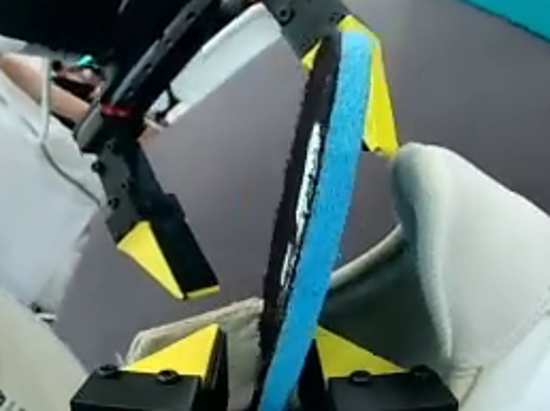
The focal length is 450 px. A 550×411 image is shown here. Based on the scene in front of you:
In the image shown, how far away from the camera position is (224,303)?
12.84 inches

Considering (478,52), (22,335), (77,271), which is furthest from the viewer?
(77,271)

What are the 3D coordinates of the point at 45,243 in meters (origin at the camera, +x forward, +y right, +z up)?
(0.837, -0.469, -0.087)

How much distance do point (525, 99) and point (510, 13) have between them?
0.099 meters

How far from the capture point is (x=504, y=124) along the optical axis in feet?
0.813

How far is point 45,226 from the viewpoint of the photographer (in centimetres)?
83.3

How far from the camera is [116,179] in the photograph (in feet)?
0.601

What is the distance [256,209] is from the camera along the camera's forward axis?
0.395 m

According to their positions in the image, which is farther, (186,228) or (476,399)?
(186,228)

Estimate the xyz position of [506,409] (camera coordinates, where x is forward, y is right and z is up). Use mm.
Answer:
(80, 49, -45)

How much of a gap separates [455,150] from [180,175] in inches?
16.55

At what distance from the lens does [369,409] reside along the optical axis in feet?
0.241

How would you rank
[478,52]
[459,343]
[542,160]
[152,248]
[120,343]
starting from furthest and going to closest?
[120,343], [478,52], [542,160], [152,248], [459,343]

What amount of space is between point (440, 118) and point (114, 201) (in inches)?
8.91

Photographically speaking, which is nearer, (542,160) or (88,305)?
(542,160)

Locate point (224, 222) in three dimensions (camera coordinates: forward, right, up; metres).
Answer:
(0.418, -0.047, -0.016)

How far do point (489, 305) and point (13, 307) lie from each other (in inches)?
5.24

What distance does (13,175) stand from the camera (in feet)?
2.579

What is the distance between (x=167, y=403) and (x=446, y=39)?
384mm

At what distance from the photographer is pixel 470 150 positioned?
0.841 feet

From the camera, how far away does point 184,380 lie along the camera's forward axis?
8.6 cm

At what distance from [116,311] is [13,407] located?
1.092ft

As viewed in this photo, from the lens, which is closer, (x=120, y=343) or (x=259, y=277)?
(x=259, y=277)
